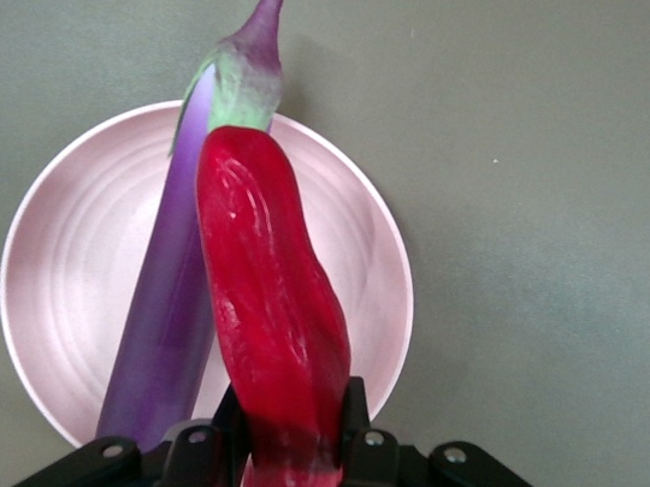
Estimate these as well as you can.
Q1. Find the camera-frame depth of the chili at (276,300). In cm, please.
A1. 12.4cm, roughly.

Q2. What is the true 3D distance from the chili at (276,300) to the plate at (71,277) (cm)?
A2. Straight line: 16.5cm.

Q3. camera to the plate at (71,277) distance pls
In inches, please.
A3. 9.4in or so.

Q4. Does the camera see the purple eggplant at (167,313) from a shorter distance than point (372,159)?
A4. yes

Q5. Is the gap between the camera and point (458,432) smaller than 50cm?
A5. yes

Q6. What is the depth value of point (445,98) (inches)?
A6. Somewhere near 9.4in.

